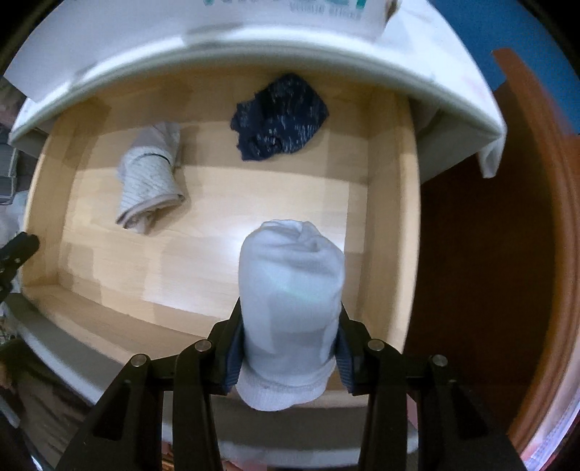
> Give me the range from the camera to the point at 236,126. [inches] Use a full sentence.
From where the picture was taken, the point at 236,126 is about 8.1 inches away.
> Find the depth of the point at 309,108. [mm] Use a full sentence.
Along the camera's viewing axis, the point at 309,108 is 192 millimeters out.
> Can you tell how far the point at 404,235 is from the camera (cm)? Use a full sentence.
The range from the camera to the point at 404,235 is 14.3 centimeters.
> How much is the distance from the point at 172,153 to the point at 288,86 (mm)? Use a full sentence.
The vector from the point at 172,153 to the point at 288,86 has a length of 134 millimeters.
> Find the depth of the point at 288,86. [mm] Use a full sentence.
The range from the camera to the point at 288,86 is 183 millimeters.
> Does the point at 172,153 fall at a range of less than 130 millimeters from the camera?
no
